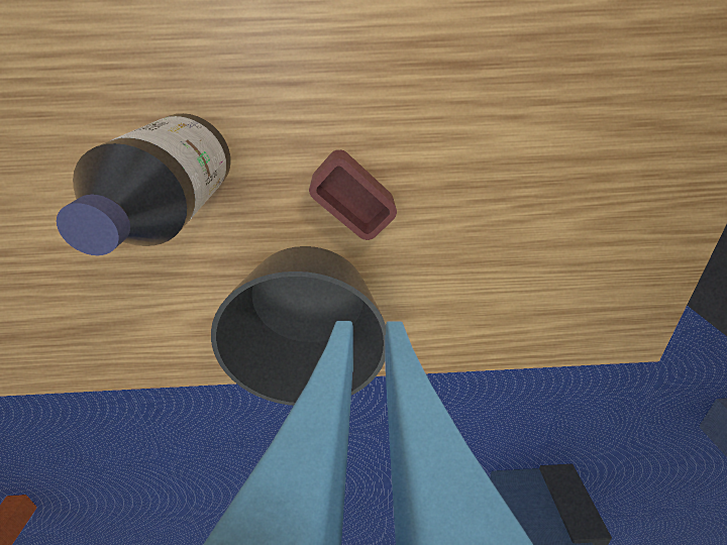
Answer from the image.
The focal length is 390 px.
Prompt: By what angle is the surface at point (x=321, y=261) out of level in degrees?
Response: approximately 78 degrees

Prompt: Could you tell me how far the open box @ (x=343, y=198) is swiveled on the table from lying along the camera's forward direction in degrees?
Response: approximately 43 degrees

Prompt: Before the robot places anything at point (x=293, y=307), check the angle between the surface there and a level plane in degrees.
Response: approximately 0 degrees

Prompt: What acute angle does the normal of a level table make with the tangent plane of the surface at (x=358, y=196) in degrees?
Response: approximately 90 degrees

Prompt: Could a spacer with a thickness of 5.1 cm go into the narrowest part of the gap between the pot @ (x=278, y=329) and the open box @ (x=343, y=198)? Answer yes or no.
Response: no

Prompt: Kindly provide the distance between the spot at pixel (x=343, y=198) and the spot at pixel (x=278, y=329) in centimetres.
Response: approximately 17.4 cm

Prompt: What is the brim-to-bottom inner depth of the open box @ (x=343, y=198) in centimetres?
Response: approximately 2.4 cm

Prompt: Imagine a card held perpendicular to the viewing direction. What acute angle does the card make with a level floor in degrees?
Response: approximately 31 degrees

